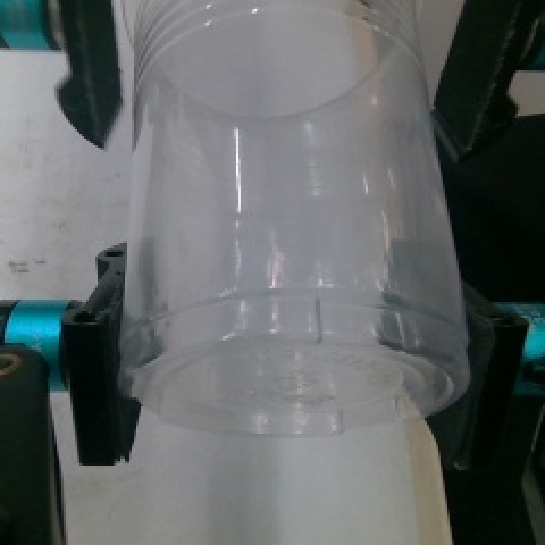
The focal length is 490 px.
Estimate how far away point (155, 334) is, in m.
0.078
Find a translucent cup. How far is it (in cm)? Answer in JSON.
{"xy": [296, 334], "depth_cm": 7.0}
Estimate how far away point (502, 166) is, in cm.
33.4
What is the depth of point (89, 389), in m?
0.081
